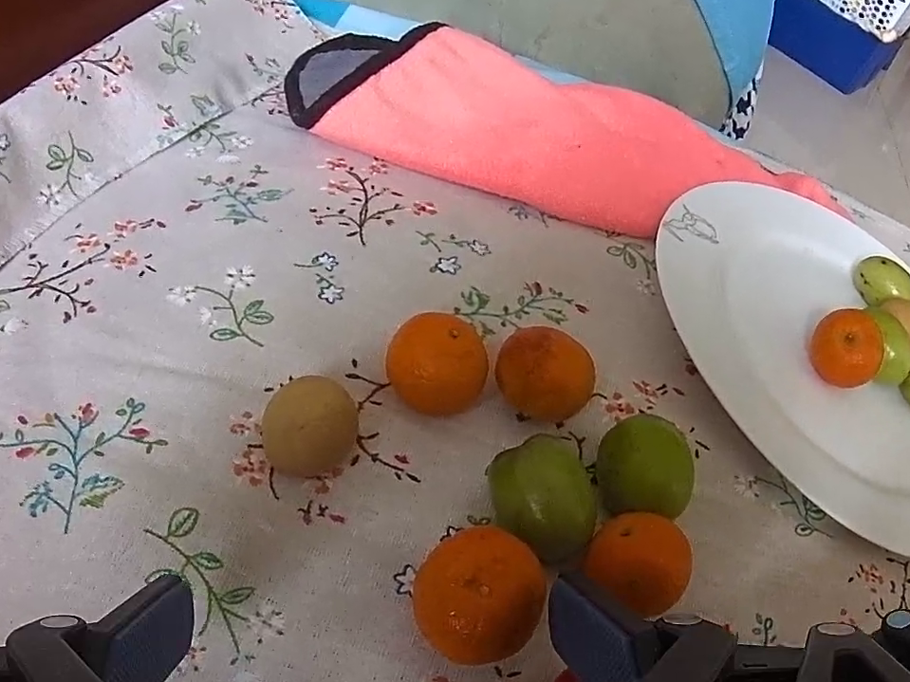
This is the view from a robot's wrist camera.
(1) If the hand sits mid-frame, which side of it, right or left, has less room to spare because of the white plate seen at 755,262? Answer in JSON.
Solution: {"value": "right"}
(2) Which side edge, right or left, would the white plate seen at 755,262 leave the frame through if it took the longest horizontal path out? Answer in JSON.
Solution: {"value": "left"}
